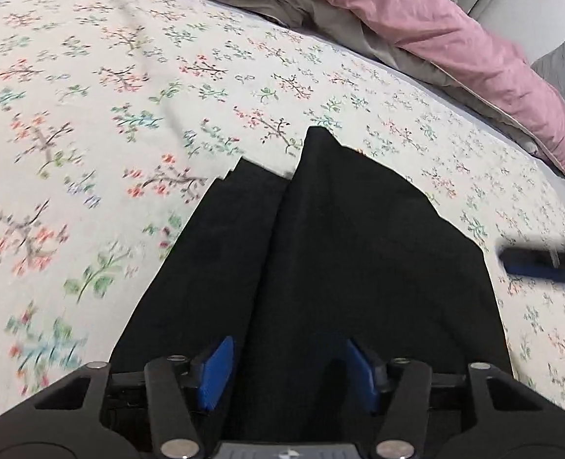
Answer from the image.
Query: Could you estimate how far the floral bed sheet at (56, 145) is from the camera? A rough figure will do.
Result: Depth: 21 cm.
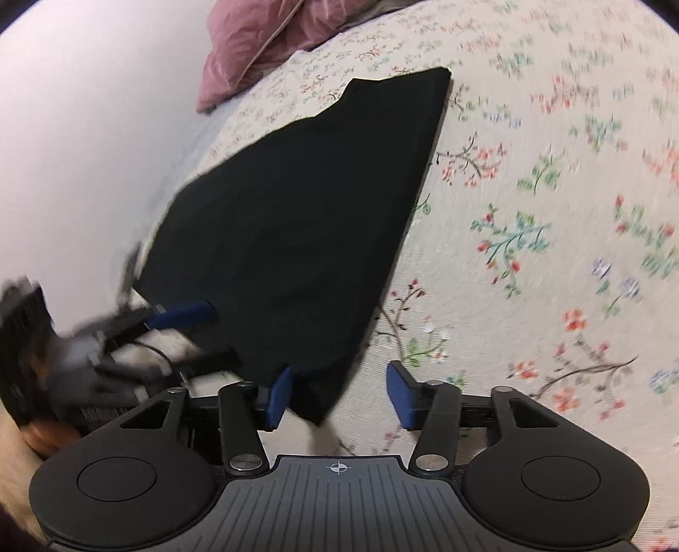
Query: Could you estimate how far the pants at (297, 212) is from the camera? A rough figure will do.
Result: Depth: 25 cm.
